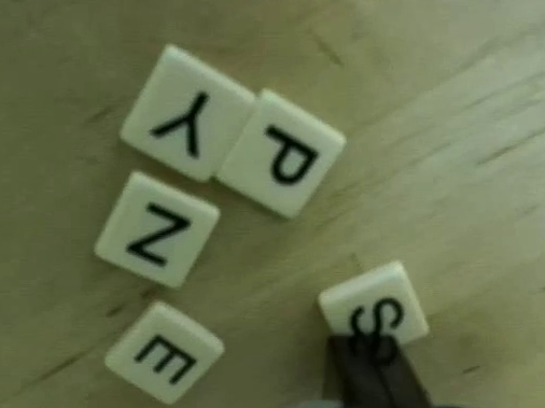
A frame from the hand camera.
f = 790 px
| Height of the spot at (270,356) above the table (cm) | 0.0 |
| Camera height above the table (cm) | 14.3 |
